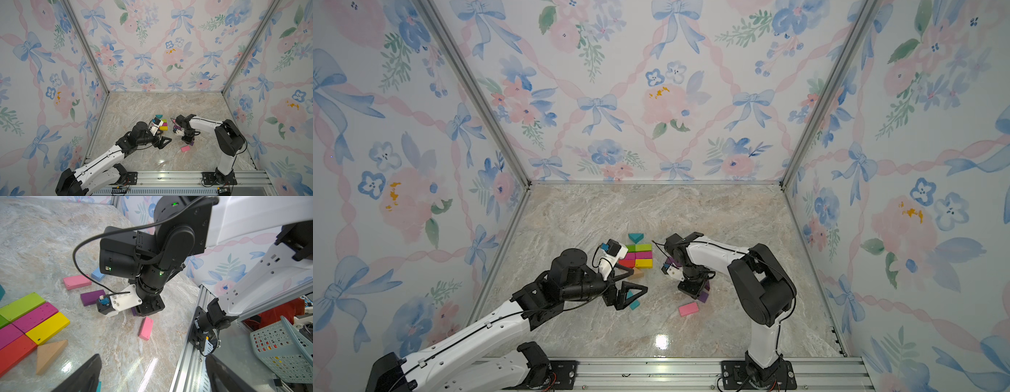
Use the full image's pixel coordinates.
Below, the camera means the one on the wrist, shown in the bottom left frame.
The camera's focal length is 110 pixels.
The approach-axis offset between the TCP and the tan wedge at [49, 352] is 6.6 centimeters.
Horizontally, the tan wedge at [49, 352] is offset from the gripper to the left.
